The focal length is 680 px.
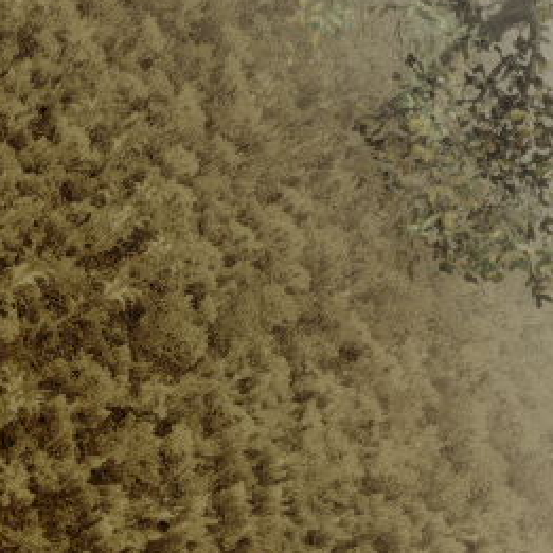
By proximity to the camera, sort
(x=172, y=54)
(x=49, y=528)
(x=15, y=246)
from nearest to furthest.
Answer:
(x=49, y=528)
(x=15, y=246)
(x=172, y=54)

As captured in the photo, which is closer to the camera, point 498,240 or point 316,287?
point 498,240

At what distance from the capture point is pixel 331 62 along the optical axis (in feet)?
37.8

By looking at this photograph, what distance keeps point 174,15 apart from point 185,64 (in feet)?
2.62

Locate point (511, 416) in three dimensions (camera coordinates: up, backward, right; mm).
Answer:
(-2263, -11574, 3598)

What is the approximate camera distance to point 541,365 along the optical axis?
13564mm

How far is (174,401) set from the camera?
21.1ft

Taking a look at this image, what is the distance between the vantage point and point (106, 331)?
21.0ft

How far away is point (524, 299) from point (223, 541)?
9.69m

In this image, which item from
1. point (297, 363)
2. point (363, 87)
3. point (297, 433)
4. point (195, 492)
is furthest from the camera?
point (363, 87)

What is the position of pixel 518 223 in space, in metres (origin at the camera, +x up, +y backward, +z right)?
(0.58, -8.51, 2.67)

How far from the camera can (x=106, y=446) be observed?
18.4ft

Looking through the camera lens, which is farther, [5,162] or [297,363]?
[297,363]

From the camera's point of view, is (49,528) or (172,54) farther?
(172,54)

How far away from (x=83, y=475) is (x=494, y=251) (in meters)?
5.16

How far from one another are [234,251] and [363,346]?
2.24m

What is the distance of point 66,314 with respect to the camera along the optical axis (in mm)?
5355

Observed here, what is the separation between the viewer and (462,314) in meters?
12.3

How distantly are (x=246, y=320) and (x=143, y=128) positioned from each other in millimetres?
2528

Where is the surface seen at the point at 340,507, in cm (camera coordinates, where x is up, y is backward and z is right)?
(-263, -780, 66)

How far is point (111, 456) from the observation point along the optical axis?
5.60 metres

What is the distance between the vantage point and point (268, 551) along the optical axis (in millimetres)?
6422

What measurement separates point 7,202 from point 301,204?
16.0 ft
